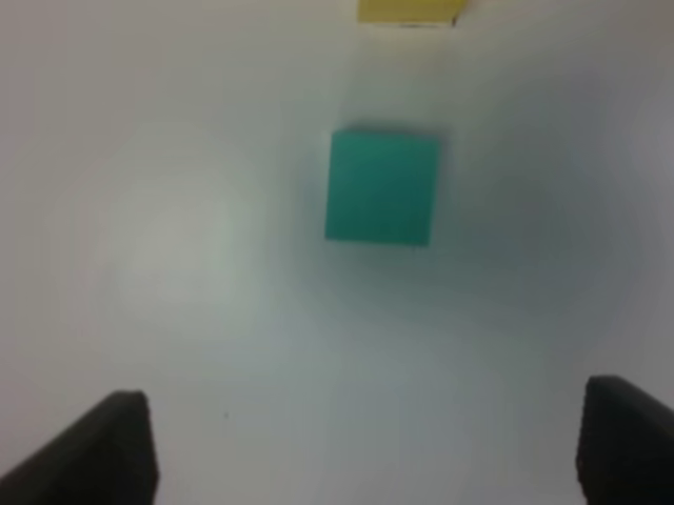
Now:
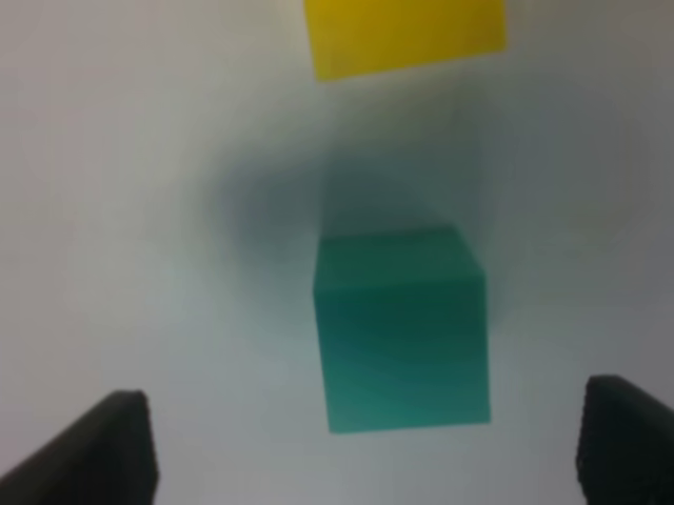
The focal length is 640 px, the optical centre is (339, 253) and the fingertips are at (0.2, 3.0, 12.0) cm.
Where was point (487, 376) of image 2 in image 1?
[427, 215]
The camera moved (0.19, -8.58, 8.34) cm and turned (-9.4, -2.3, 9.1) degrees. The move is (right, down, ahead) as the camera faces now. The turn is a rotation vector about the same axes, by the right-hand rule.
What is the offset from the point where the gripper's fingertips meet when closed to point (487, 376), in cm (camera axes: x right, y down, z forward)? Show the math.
Match in image 1: (427, 215)
Lens distortion: small
Corrected for the turn = (427, 215) rotated by (9.4, 2.3, -9.1) degrees = (440, 91)
Shift in y = 91 - 376 = -285 px
Pixels from centre = 91 - 253 = -162 px
Depth = (focal length × move down - pixels from centre × move ahead) / shift = (640 × (-8.58) - (-162) × 8.34) / (-285) = (-5491.2 - (-1351.08)) / (-285) = -4140.12 / (-285) = 14.5 cm
Right of the camera = (x - centre x) × depth / focal length = (487 - 339) × 14.5 / 640 = 3.4 cm
Down from the camera = (y - centre y) × depth / focal length = (376 - 253) × 14.5 / 640 = 2.8 cm
From the fingertips = (right, down, depth) - fingertips = (3.4, 2.8, 14.5) - (0.2, 3.0, 12.0) = (3.2, -0.2, 2.5) cm
If I closed now, would that point be between the fingertips? no
